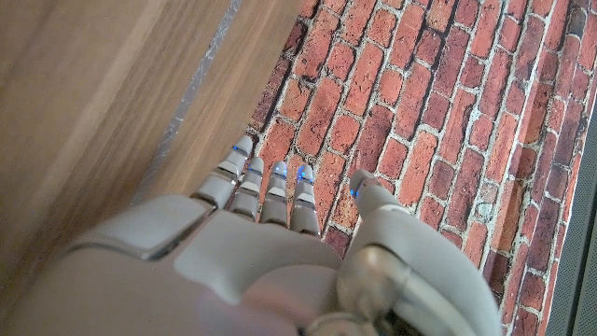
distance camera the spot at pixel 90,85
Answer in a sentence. The camera is 11.0 cm from the spot at pixel 90,85.
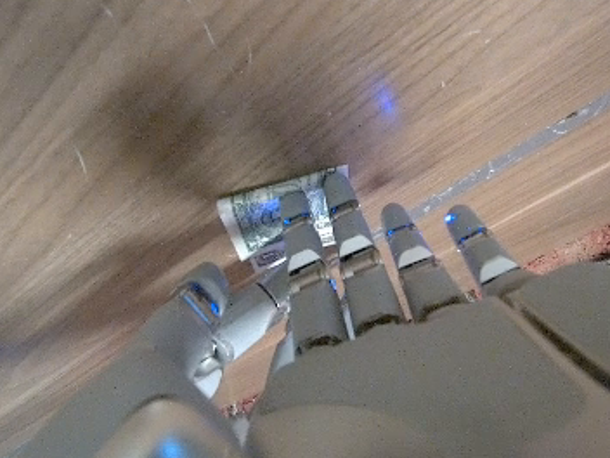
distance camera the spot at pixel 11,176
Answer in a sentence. The camera is 13.8 cm from the spot at pixel 11,176.
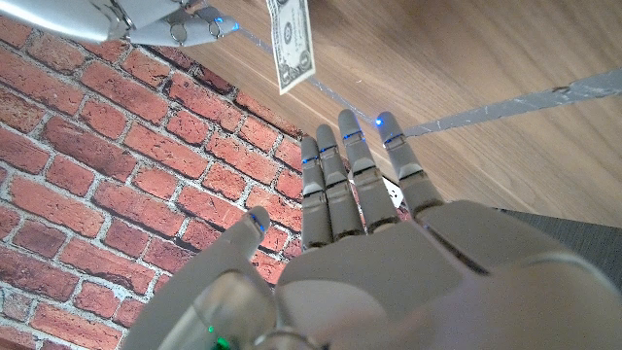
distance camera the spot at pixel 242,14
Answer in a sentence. The camera is 24.9 cm from the spot at pixel 242,14.
